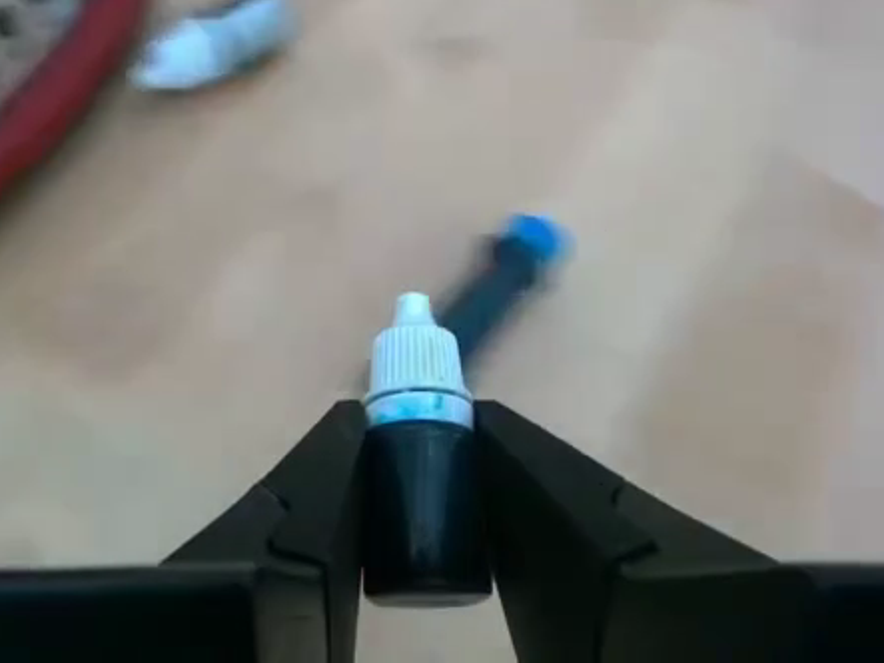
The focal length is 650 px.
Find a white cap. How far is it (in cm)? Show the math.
Pixel: (418, 392)
Edges: (372, 359), (459, 359)
Size in pixels = 459 - 372 = 87 px
Actual size ≈ 1.4 cm
Distance = focal length * actual size / size in pixels = 650 * 1.4 / 87 = 10.5 cm
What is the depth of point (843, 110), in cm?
21.8
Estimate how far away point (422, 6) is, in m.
0.219
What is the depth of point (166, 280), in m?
0.172
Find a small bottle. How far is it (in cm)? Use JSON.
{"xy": [426, 566], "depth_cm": 8.4}
